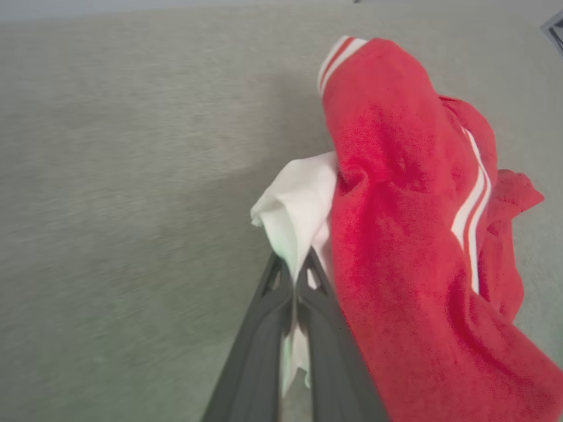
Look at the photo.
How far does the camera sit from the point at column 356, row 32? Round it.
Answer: 26 cm.
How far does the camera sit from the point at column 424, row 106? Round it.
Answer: 14 cm.
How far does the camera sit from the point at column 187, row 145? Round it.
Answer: 18 cm.
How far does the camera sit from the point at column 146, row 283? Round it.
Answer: 16 cm.
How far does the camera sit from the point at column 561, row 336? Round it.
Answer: 24 cm.
